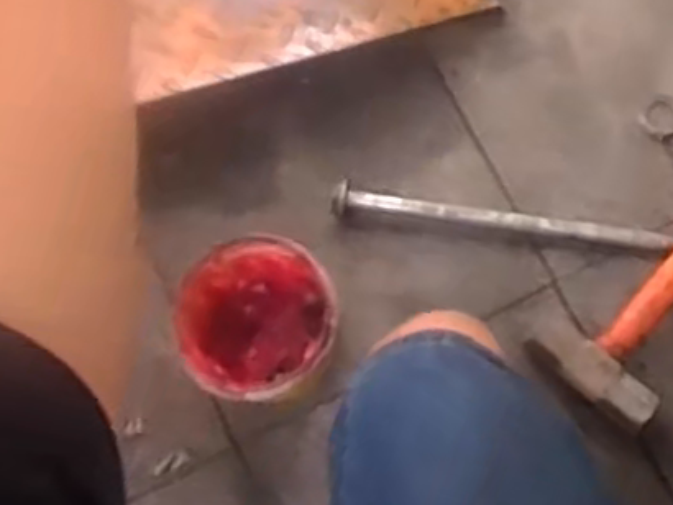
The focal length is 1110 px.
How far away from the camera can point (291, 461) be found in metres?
0.914

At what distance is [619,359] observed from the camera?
882 mm

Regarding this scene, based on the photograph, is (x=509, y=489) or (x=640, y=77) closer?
(x=509, y=489)

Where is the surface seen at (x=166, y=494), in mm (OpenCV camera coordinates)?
(-131, 190, 905)

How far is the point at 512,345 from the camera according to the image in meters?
0.924

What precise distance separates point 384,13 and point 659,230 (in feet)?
1.010

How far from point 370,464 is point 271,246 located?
0.221 m

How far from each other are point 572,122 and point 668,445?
29.5 cm

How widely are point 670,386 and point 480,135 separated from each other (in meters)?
0.277

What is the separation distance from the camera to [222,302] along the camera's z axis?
2.857ft

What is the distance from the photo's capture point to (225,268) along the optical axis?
33.98 inches

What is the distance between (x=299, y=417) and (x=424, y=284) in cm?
14.7

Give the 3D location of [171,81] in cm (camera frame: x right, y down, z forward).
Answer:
(-12.5, -13.3, 88.0)

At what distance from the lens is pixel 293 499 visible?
3.017 feet

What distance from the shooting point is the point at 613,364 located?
2.819 ft

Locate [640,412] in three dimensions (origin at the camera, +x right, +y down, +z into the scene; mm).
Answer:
(241, 127, 856)

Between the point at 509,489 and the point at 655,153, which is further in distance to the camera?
the point at 655,153

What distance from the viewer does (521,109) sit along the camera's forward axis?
0.984m

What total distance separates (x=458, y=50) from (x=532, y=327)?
269 millimetres

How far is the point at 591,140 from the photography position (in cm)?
96.1
